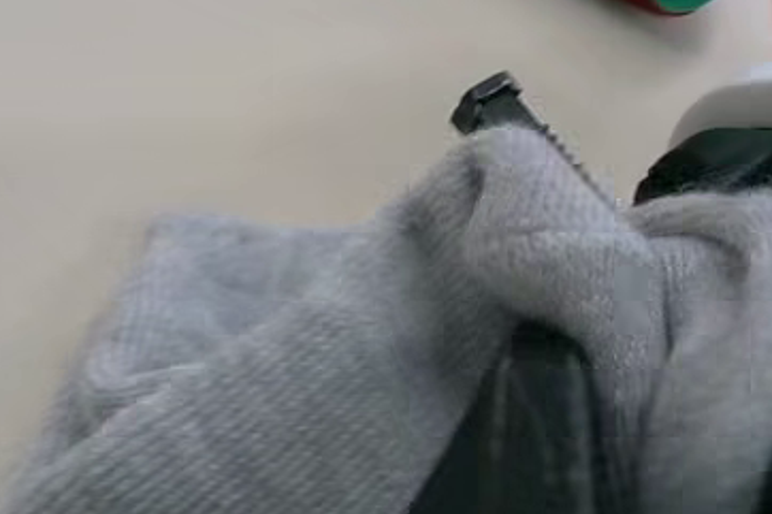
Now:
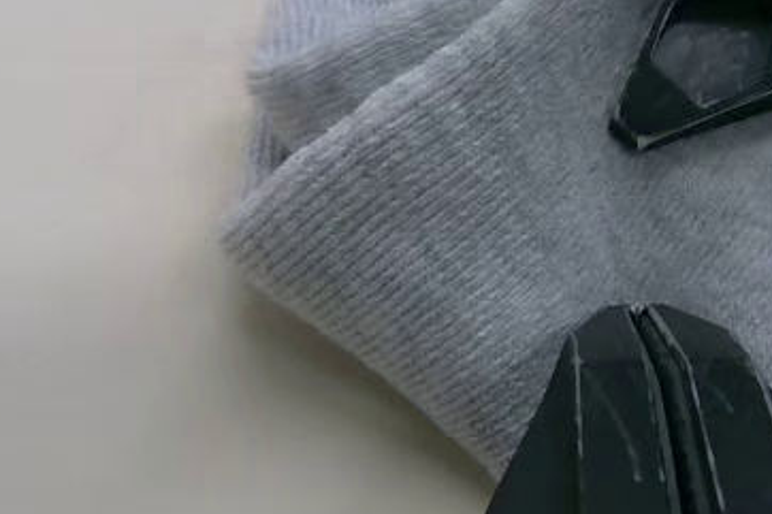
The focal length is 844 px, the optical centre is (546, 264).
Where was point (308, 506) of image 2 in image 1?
out of view
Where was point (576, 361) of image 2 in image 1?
on the gripper
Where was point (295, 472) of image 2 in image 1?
out of view
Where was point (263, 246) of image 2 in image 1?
moved
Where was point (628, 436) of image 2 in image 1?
on the gripper
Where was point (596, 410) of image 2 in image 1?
on the gripper
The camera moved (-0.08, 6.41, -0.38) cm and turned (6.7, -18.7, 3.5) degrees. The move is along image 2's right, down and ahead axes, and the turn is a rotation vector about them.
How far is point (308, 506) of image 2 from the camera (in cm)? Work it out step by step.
In image 1: out of view, so can't triangulate
Depth ~ 9.4 cm
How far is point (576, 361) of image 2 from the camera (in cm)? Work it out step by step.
In image 1: it moves with the camera, so can't triangulate
Depth ~ 7.7 cm
